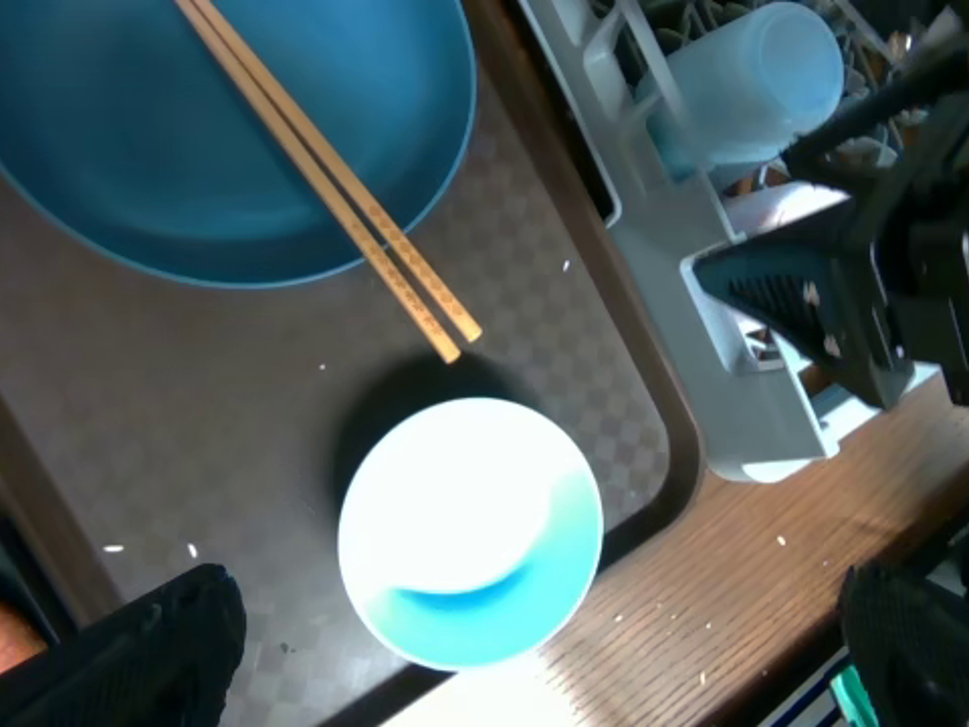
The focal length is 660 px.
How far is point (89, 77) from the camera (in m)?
0.29
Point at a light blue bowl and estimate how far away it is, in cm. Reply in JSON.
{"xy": [118, 128], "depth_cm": 29.7}
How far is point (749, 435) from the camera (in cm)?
34.6
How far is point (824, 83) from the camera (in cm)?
28.8
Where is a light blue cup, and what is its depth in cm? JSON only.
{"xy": [455, 633], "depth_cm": 31.1}
